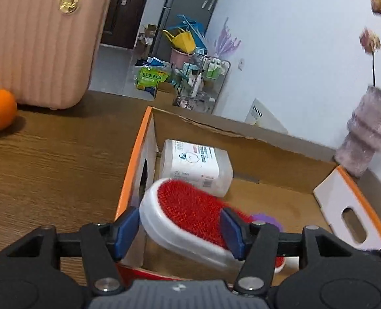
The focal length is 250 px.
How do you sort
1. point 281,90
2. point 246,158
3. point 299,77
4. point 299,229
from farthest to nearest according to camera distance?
1. point 281,90
2. point 299,77
3. point 246,158
4. point 299,229

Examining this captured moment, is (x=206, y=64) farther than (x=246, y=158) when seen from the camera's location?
Yes

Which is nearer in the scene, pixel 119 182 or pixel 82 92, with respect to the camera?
pixel 119 182

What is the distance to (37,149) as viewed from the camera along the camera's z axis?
0.265 meters

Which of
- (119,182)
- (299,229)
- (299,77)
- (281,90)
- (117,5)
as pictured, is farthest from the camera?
(117,5)

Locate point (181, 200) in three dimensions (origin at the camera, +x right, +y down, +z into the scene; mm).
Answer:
(-6, 29, 156)

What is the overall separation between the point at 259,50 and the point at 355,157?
121.9cm

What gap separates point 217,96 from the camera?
2.047 m

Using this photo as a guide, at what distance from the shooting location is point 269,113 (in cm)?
132.8

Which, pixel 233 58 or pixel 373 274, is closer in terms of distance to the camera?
pixel 373 274

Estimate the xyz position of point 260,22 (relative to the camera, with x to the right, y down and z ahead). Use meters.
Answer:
(0.517, -0.952, 1.539)

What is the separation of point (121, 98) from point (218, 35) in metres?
2.133

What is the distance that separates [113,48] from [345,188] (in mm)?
4351

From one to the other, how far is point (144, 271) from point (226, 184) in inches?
7.11

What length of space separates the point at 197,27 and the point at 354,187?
2338 millimetres

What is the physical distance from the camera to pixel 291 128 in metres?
1.159

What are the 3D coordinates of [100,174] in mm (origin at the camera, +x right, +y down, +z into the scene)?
(-105, 24, 273)

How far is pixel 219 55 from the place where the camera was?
7.043ft

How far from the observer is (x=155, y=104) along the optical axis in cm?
49.3

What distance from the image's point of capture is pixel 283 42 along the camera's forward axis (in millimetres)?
1283

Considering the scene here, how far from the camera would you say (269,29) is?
1425 millimetres

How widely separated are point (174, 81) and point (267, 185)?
7.178 ft

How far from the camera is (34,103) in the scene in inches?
12.49
